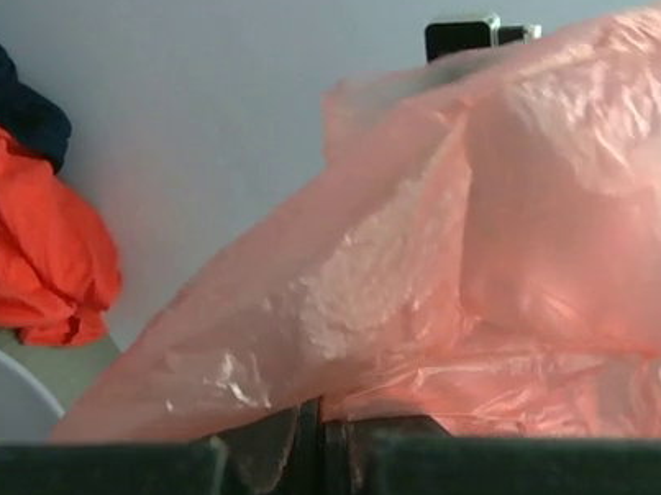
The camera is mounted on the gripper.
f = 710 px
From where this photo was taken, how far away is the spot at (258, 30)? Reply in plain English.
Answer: It's roughly 0.834 meters from the lens.
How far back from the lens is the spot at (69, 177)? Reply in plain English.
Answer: It's roughly 0.948 meters from the lens.
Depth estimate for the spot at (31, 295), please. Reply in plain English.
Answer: It's about 0.823 meters away.
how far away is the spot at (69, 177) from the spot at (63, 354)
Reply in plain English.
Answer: ~0.237 meters
